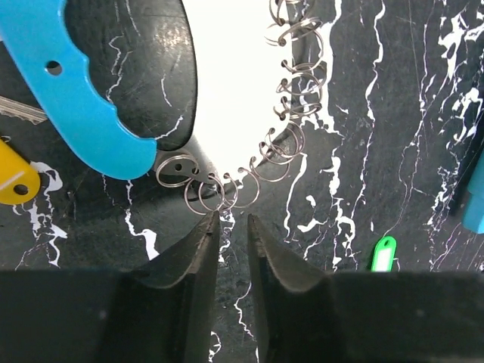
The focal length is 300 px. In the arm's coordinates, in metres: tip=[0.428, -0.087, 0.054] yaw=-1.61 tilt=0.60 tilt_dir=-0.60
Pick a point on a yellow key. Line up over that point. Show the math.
Yellow key: pixel (19, 178)
Going straight down, the gripper lands at: (214, 194)
Offset right in the image ≈ -0.095 m
Offset up in the image ≈ 0.023 m
Image right, in the arm's axes = (cos(yaw), sin(yaw)) = (cos(-1.61), sin(-1.61)) = (-0.039, -0.999)
Image up, in the arm's axes = (-sin(yaw), cos(yaw)) = (0.999, -0.039)
Move = offset right · image right + offset up · image up = -0.095 · (-0.039, -0.999) + 0.023 · (0.999, -0.039) = (0.027, 0.094) m
Goal = tip + move = (0.428, -0.087) + (0.027, 0.094) = (0.455, 0.007) m
Distance to move = √(0.027² + 0.094²) = 0.098 m
Already lined up (within 0.02 m)? 0.098 ≥ 0.02, so no
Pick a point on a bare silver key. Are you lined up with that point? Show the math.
Bare silver key: pixel (12, 109)
Going straight down, the gripper lands at: (214, 194)
Offset right in the image ≈ -0.090 m
Offset up in the image ≈ 0.055 m
Image right, in the arm's axes = (cos(yaw), sin(yaw)) = (cos(-1.61), sin(-1.61)) = (-0.039, -0.999)
Image up, in the arm's axes = (-sin(yaw), cos(yaw)) = (0.999, -0.039)
Move = offset right · image right + offset up · image up = -0.090 · (-0.039, -0.999) + 0.055 · (0.999, -0.039) = (0.058, 0.088) m
Goal = tip + move = (0.428, -0.087) + (0.058, 0.088) = (0.486, 0.001) m
Distance to move = √(0.058² + 0.088²) = 0.105 m
Lined up (within 0.02 m)? 0.105 ≥ 0.02, so no
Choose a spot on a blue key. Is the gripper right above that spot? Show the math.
Blue key: pixel (39, 44)
Going straight down, the gripper lands at: (214, 194)
Offset right in the image ≈ -0.074 m
Offset up in the image ≈ 0.080 m
Image right, in the arm's axes = (cos(yaw), sin(yaw)) = (cos(-1.61), sin(-1.61)) = (-0.039, -0.999)
Image up, in the arm's axes = (-sin(yaw), cos(yaw)) = (0.999, -0.039)
Move = offset right · image right + offset up · image up = -0.074 · (-0.039, -0.999) + 0.080 · (0.999, -0.039) = (0.083, 0.071) m
Goal = tip + move = (0.428, -0.087) + (0.083, 0.071) = (0.511, -0.016) m
Distance to move = √(0.083² + 0.071²) = 0.109 m
Lined up (within 0.02 m)? 0.109 ≥ 0.02, so no
